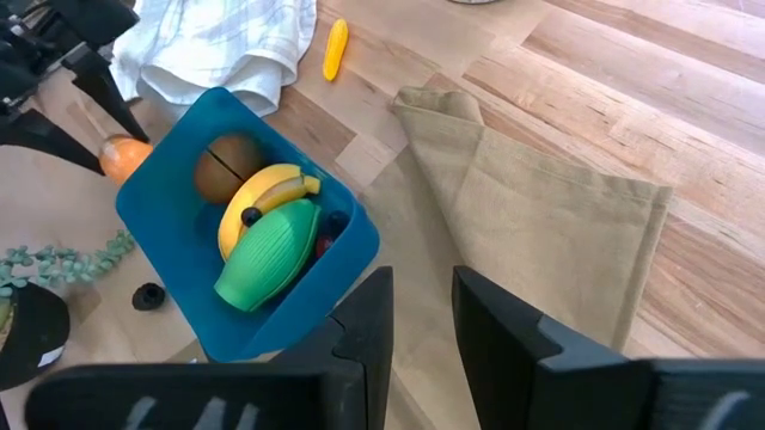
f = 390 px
Operator: Sideways and up-down adjustment to point the claw at the white care label at column 49, row 357? [centimetres]
Robot: left: 30.9 cm / down: 17.9 cm
Operator: How far must I push the gripper forward so the fingertips line up with the white care label at column 49, row 357? [centimetres]
Robot: 17.5 cm
Operator: How far is the yellow banana at column 277, row 185 laterally from where the fingertips are? [centimetres]
Robot: left: 9.6 cm
Operator: Tell me how far the end effector's fingertips are from the blue container at column 171, row 220. [centimetres]
Robot: 29.2 cm
